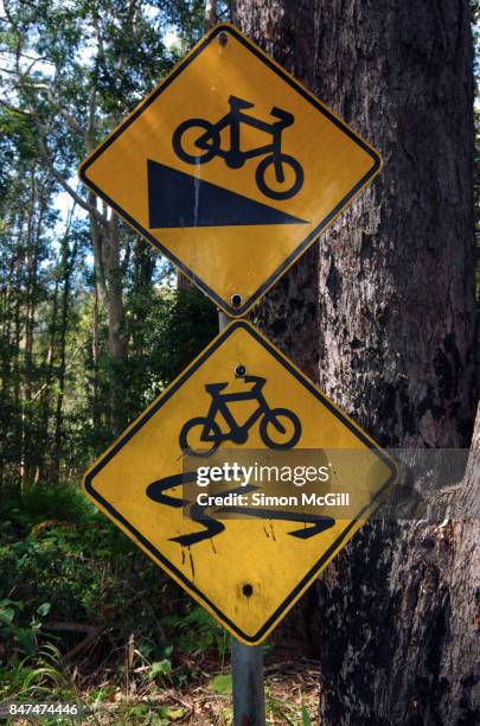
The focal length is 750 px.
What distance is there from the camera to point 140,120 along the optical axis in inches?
97.0

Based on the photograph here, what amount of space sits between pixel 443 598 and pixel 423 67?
206 centimetres

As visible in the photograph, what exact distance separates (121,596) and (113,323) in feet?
56.5

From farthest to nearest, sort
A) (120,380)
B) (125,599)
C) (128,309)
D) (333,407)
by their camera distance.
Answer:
(128,309), (120,380), (125,599), (333,407)

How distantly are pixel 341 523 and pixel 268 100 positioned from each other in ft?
4.53

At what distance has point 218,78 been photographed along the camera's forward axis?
8.03ft

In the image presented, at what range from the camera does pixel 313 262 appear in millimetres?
4801

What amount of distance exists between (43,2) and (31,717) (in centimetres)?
1569

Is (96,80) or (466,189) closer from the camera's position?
(466,189)

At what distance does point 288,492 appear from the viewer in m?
2.31

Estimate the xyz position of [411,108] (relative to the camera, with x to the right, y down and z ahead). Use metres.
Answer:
(0.69, -1.02, 3.00)

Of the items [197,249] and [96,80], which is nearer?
[197,249]

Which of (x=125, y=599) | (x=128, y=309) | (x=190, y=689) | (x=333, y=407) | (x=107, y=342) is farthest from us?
(x=107, y=342)

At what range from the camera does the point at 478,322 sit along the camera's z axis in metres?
3.10

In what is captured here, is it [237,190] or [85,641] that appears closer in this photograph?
[237,190]

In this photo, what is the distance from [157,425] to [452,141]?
1723 mm

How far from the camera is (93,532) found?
6625mm

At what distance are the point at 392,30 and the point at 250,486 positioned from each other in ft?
6.49

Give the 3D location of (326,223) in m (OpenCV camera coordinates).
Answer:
(0.28, -0.45, 2.39)

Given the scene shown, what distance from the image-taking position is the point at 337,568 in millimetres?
2920

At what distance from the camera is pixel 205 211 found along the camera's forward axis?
7.89 feet

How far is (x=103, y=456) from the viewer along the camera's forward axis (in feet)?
7.55

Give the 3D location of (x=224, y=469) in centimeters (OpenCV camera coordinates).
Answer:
(-5, 33, 231)
